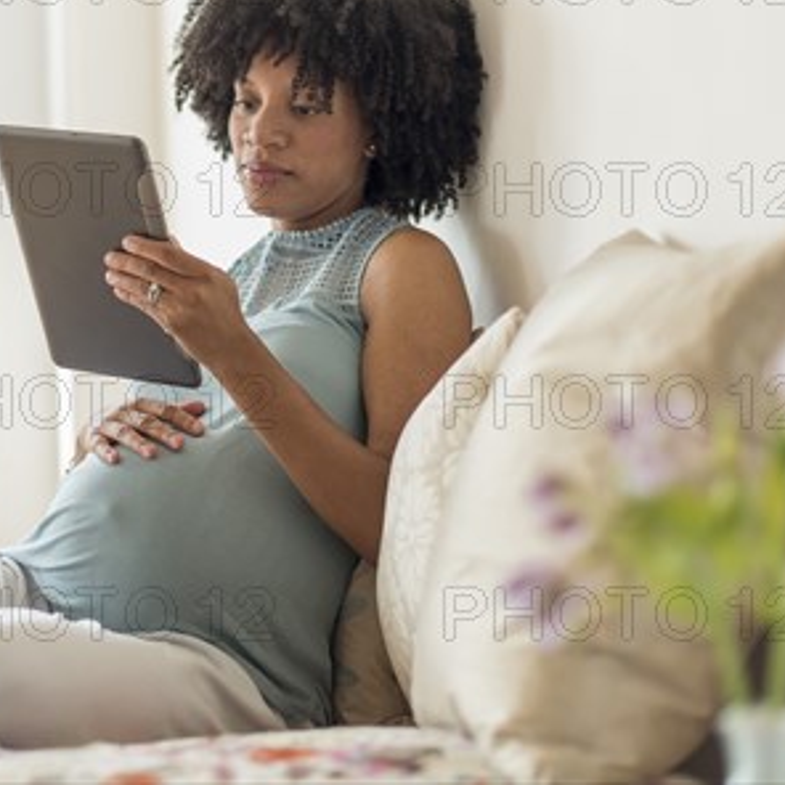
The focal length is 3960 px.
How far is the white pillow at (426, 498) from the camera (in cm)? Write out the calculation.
Edges: (516, 307), (399, 685)
Actual size ≈ 30.5 cm
Size in pixels = sqrt((516 - 399)^2 + (685 - 307)^2) = 396 px
Depth = focal length * actual size / size in pixels = 3960 * 30.5 / 396 = 305.0 cm
